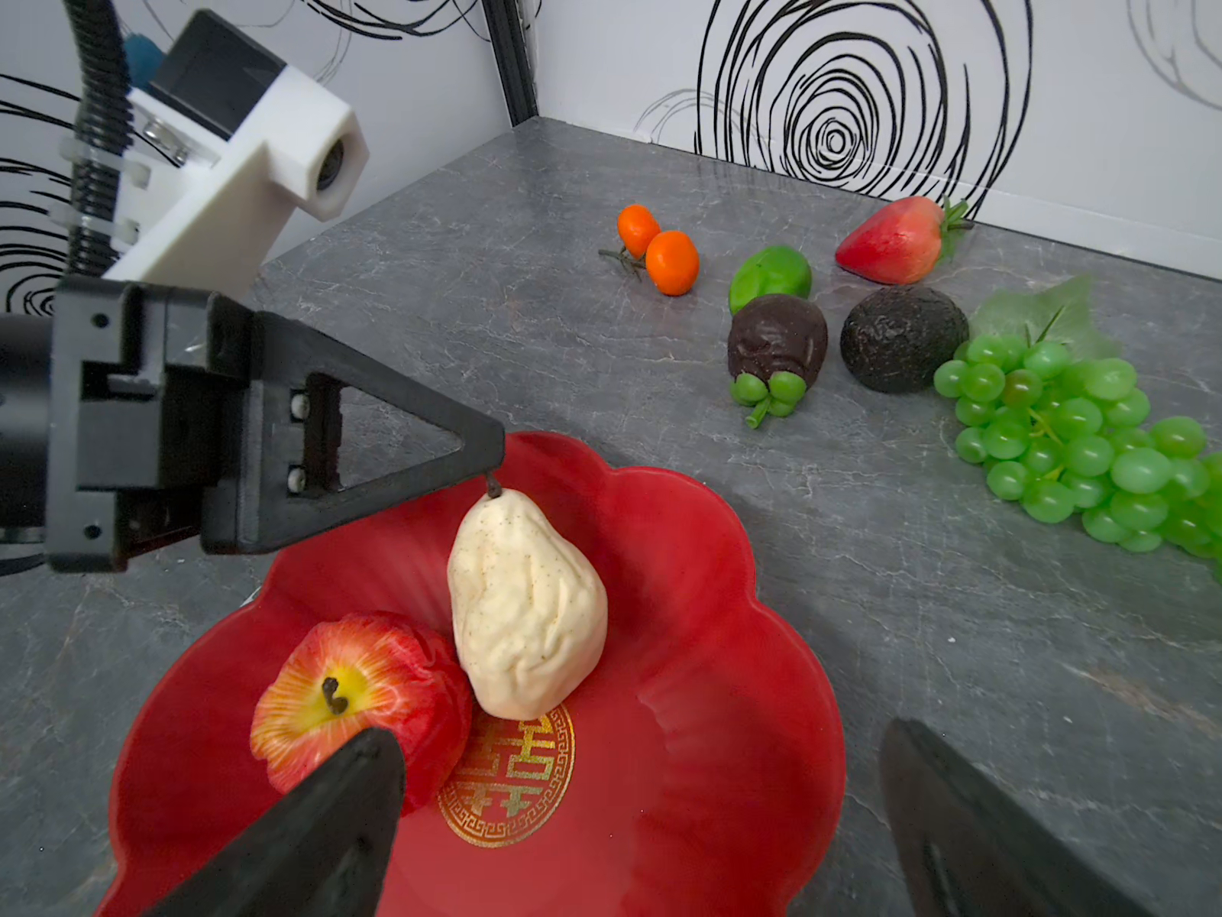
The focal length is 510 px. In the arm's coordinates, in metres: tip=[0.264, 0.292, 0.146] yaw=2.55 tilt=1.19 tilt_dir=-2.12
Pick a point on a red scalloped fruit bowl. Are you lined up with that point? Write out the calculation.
Red scalloped fruit bowl: pixel (693, 823)
Where the gripper would land if lowered straight down: (668, 842)
Gap right in the image ≈ 0.009 m
Gap up in the image ≈ 0.005 m
Image right, in the arm's axes = (cos(yaw), sin(yaw)) = (cos(2.55), sin(2.55)) = (-0.830, 0.558)
Image up, in the arm's axes = (-sin(yaw), cos(yaw)) = (-0.558, -0.830)
Move = gap right × image right + gap up × image up = 0.009 × (-0.830, 0.558) + 0.005 × (-0.558, -0.830) = (-0.010, 0.001) m
New position = tip + move = (0.264, 0.292) + (-0.010, 0.001) = (0.254, 0.293) m
Distance to move = √((-0.010)² + 0.001²) = 0.010 m
Lined up (within 0.02 m)? 0.010 < 0.02, so yes
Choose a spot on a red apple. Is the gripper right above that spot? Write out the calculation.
Red apple: pixel (373, 670)
Where the gripper would land if lowered straight down: (668, 842)
Gap right in the image ≈ -0.098 m
Gap up in the image ≈ 0.042 m
Image right, in the arm's axes = (cos(yaw), sin(yaw)) = (cos(2.55), sin(2.55)) = (-0.830, 0.558)
Image up, in the arm's axes = (-sin(yaw), cos(yaw)) = (-0.558, -0.830)
Move = gap right × image right + gap up × image up = -0.098 × (-0.830, 0.558) + 0.042 × (-0.558, -0.830) = (0.058, -0.090) m
New position = tip + move = (0.264, 0.292) + (0.058, -0.090) = (0.322, 0.202) m
Distance to move = √(0.058² + (-0.090)²) = 0.107 m
Lined up (within 0.02 m)? 0.107 ≥ 0.02, so no
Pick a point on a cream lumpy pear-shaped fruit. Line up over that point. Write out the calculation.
Cream lumpy pear-shaped fruit: pixel (530, 603)
Where the gripper would land if lowered straight down: (668, 842)
Gap right in the image ≈ -0.044 m
Gap up in the image ≈ 0.062 m
Image right, in the arm's axes = (cos(yaw), sin(yaw)) = (cos(2.55), sin(2.55)) = (-0.830, 0.558)
Image up, in the arm's axes = (-sin(yaw), cos(yaw)) = (-0.558, -0.830)
Move = gap right × image right + gap up × image up = -0.044 × (-0.830, 0.558) + 0.062 × (-0.558, -0.830) = (0.002, -0.076) m
New position = tip + move = (0.264, 0.292) + (0.002, -0.076) = (0.266, 0.216) m
Distance to move = √(0.002² + (-0.076)²) = 0.076 m
Lined up already (within 0.02 m)? 0.076 ≥ 0.02, so no
